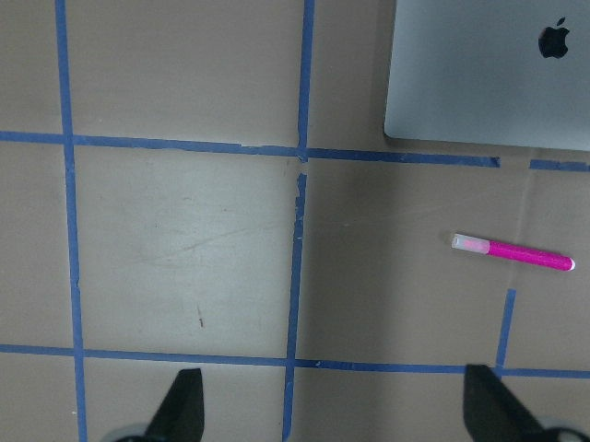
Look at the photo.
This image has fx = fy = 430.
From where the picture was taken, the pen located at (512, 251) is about 45.3cm away.
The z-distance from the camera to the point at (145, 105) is 43.0cm.
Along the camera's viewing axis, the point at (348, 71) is 42.4cm out.
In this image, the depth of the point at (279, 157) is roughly 44.2cm.
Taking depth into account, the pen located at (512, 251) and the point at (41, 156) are 50.1cm apart.
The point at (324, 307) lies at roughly 47.7cm from the camera.
